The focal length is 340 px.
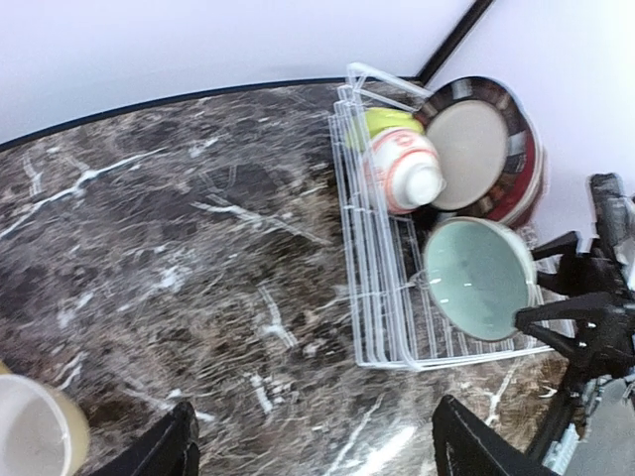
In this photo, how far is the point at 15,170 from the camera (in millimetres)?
292

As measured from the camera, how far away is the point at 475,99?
38.9cm

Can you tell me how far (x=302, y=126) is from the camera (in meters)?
0.50

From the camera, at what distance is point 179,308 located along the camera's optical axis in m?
0.31

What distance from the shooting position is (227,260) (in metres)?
0.35

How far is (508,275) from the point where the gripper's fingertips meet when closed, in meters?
0.23

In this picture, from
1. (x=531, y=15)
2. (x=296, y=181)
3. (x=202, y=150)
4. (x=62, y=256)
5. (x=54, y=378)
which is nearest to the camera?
(x=54, y=378)

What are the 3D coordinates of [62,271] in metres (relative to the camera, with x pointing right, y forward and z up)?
(-0.245, 0.275, -0.031)

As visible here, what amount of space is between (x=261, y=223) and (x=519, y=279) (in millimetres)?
276

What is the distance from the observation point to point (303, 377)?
0.32 metres

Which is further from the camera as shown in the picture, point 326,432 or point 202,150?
point 202,150

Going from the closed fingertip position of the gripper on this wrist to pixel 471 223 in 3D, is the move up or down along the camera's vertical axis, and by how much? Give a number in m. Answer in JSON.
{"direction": "up", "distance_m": 0.068}

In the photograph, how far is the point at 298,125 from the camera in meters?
0.50

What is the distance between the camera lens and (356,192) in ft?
1.41

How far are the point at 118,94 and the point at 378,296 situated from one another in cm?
43.8

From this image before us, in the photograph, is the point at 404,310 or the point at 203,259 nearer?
the point at 203,259

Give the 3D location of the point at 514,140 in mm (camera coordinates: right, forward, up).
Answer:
(238, 334, 115)

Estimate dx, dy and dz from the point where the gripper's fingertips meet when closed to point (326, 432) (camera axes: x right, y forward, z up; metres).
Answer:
(0.015, 0.211, -0.139)

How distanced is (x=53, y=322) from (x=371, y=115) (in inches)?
16.78

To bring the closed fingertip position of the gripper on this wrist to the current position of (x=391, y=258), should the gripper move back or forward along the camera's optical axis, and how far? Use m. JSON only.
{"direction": "forward", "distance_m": 0.209}

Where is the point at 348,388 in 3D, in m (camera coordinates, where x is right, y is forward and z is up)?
(0.042, 0.336, -0.157)

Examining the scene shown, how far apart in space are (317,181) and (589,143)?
62.0cm

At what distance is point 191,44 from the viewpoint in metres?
0.40

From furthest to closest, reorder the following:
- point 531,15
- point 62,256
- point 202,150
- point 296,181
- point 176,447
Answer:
1. point 531,15
2. point 296,181
3. point 202,150
4. point 62,256
5. point 176,447

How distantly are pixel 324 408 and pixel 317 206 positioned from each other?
0.24m

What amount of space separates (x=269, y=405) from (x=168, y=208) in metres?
0.23

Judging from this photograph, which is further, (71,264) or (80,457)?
(71,264)
